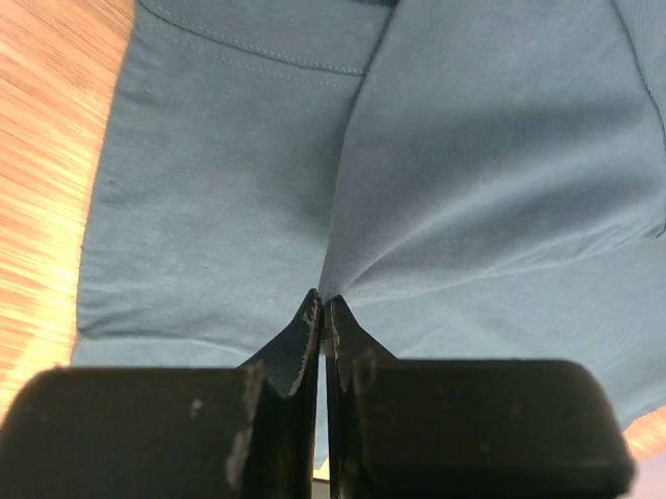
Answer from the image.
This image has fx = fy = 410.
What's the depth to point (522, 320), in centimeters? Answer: about 29.1 centimeters
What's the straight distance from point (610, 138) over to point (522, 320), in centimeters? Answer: about 14.6 centimeters
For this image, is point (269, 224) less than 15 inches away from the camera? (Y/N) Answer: Y
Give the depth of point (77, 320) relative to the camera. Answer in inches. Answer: about 7.6 inches
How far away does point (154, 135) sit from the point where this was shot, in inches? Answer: about 5.8 inches
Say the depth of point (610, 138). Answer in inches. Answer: about 7.3 inches
